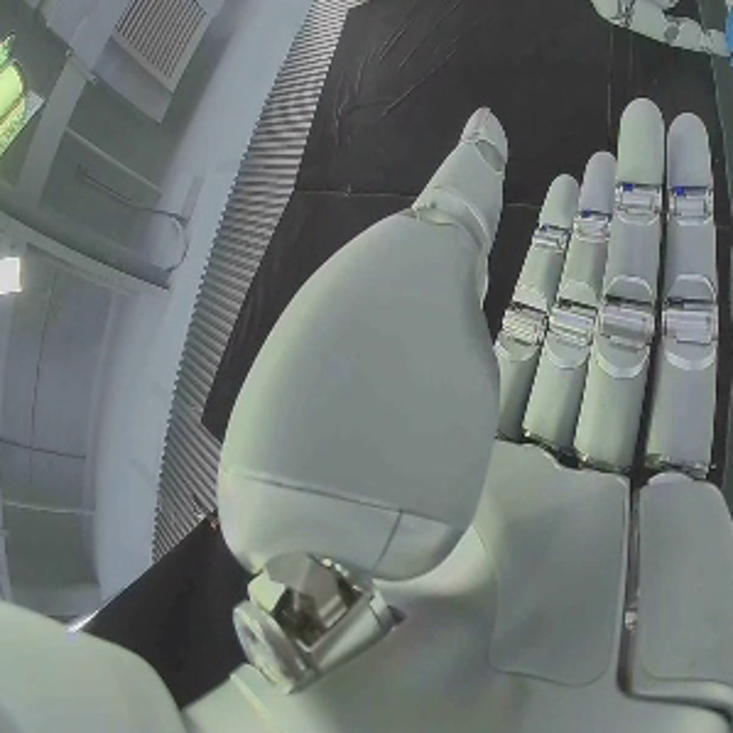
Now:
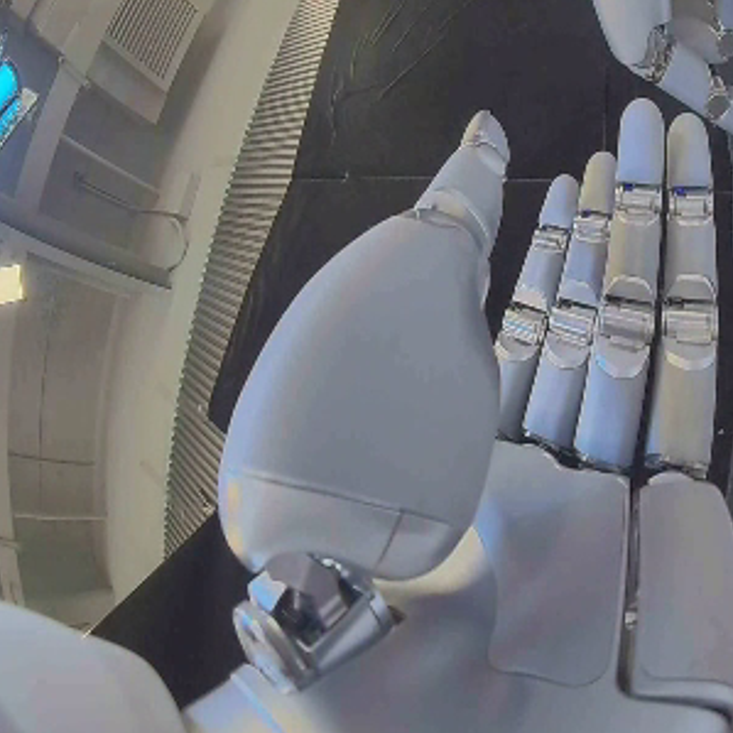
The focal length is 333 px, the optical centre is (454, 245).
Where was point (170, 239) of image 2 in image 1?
[170, 239]
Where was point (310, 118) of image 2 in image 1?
[314, 130]
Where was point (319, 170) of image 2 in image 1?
[322, 182]
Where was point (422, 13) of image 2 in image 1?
[429, 32]
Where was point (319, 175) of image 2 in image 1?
[322, 187]
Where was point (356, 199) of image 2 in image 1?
[358, 215]
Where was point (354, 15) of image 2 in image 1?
[362, 29]
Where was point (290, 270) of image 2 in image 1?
[290, 281]
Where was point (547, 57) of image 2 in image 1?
[552, 84]
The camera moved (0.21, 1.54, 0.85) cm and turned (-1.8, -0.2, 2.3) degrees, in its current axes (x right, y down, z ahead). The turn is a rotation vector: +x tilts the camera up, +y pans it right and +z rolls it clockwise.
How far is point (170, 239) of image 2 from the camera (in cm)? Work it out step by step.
Same point in image 1: (170, 239)
Lens distortion: too large to triangulate
Estimated depth ≈ 129.4 cm
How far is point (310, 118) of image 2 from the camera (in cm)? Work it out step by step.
Same point in image 1: (314, 130)
Lens distortion: too large to triangulate
Estimated depth ≈ 112.8 cm
